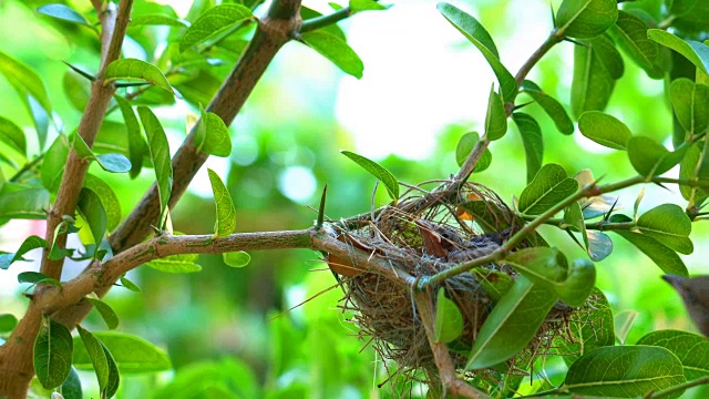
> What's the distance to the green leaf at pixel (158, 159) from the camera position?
About 50.0 cm from the camera.
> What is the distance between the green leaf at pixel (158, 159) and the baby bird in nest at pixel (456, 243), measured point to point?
13.5 cm
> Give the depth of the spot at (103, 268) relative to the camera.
The camera is 50.5 cm from the spot at (103, 268).
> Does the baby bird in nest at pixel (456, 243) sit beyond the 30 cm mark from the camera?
yes
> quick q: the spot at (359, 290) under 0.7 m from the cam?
yes
